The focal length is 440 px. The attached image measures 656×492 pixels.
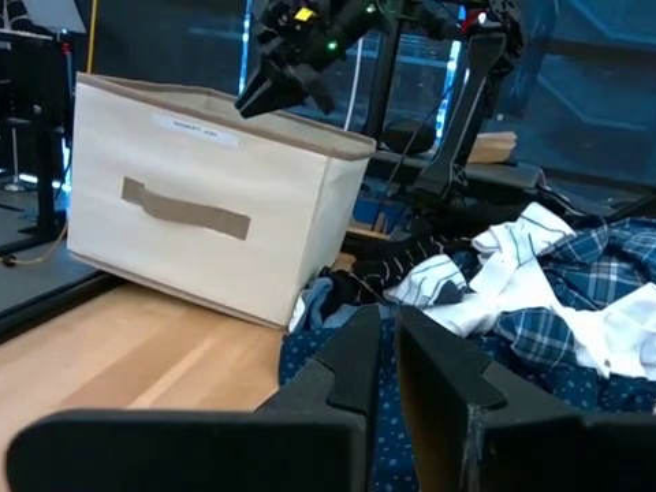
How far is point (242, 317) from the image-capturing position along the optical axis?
0.50 metres

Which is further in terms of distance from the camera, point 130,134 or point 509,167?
point 509,167

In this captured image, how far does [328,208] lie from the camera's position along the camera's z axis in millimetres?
479

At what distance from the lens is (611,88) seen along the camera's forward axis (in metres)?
2.99

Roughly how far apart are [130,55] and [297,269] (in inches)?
141.14

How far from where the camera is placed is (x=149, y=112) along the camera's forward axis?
1.477 ft

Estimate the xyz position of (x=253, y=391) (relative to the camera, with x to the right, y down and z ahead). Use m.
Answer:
(-0.067, 0.130, 0.395)

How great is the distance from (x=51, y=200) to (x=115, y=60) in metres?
1.32

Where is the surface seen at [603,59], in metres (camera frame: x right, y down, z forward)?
(1.874, -1.270, 2.949)

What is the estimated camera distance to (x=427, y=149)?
116.3 cm

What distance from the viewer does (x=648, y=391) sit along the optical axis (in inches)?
13.90

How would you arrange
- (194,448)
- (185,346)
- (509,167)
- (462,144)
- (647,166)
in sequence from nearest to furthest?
1. (194,448)
2. (185,346)
3. (462,144)
4. (509,167)
5. (647,166)

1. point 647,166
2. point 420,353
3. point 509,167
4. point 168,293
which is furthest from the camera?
point 647,166

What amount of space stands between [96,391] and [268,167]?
249 millimetres

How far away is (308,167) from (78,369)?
10.80 inches

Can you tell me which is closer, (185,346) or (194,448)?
(194,448)

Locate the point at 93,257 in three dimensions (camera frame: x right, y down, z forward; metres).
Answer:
(-0.279, 0.014, 0.531)

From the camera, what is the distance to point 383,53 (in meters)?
1.10

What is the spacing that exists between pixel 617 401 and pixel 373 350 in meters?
0.36

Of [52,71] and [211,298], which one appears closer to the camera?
[211,298]

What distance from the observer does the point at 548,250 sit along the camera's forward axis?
1.486 ft

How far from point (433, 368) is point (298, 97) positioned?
1.634ft

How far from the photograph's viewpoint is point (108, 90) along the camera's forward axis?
1.487ft
